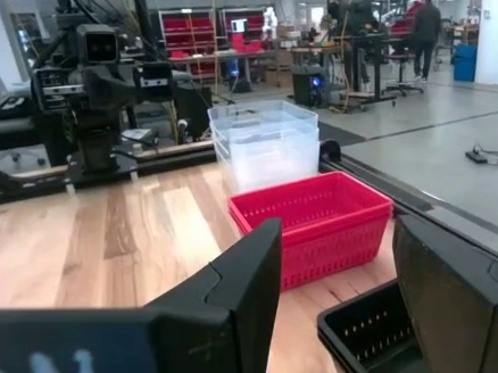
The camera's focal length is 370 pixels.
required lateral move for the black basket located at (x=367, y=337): Right.
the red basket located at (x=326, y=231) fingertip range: 250 mm.
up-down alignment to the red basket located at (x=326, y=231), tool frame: Down 122 mm.
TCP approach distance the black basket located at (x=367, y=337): 113 mm.
